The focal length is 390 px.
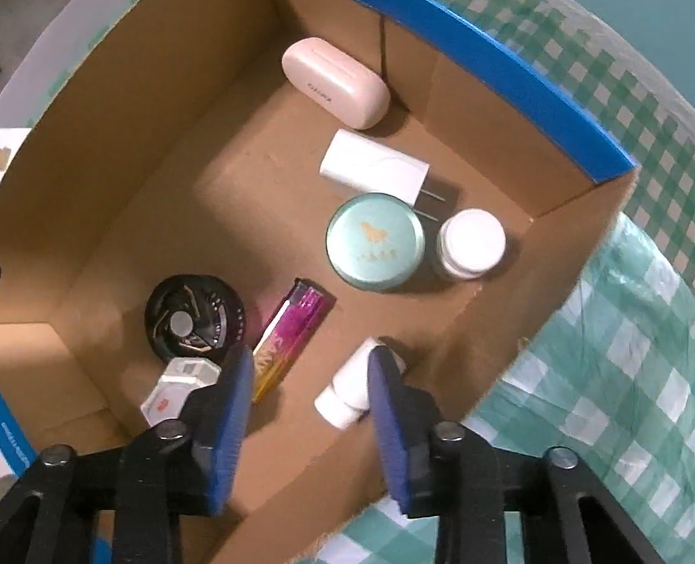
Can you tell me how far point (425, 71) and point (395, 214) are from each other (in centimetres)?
7.6

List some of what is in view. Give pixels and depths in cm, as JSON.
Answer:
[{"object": "small white bottle", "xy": [350, 388], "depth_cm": 20.3}, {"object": "cardboard box", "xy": [426, 8], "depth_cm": 12.4}, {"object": "black round fan", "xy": [193, 318], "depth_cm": 21.0}]

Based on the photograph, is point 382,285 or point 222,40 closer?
point 382,285

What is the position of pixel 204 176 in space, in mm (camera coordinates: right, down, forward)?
(-94, -70, 241)

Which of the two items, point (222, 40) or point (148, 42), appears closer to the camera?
point (148, 42)

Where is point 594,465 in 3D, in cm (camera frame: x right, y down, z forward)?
(17.7, 13.1, 21.3)

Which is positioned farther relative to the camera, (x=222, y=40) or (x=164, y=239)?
(x=164, y=239)

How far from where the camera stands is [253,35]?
218 millimetres

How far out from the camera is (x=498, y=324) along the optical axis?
0.15m

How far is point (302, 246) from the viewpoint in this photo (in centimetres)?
23.4

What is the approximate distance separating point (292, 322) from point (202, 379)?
0.06 metres

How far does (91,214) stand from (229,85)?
0.433 feet

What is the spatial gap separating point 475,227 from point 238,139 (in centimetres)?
16.4

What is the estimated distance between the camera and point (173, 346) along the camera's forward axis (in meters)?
0.21

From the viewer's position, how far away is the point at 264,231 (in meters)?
0.24

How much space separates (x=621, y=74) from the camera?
20.25 inches

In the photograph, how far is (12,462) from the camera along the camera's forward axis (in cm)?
13.3

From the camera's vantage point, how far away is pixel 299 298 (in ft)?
0.73
